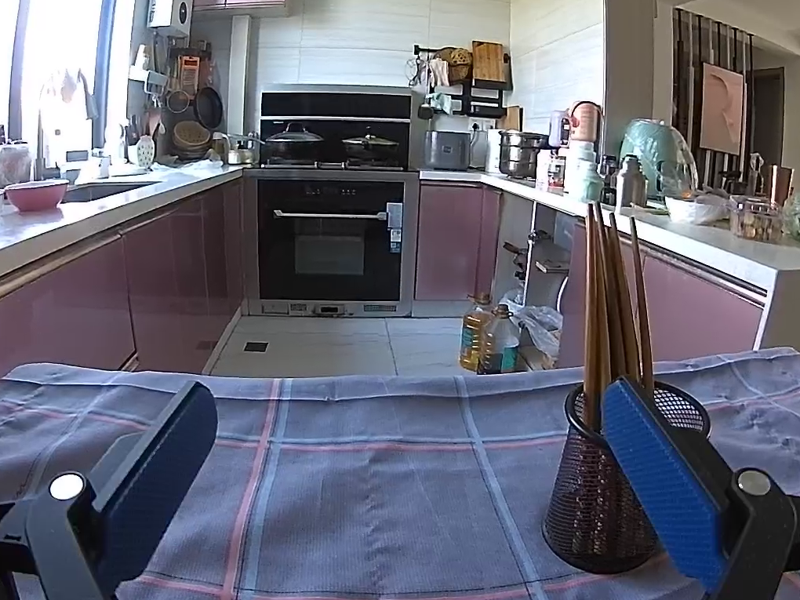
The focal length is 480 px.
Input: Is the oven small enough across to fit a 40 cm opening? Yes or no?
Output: No.
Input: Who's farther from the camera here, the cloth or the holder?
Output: The cloth.
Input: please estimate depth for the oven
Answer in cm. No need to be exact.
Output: ~250 cm.
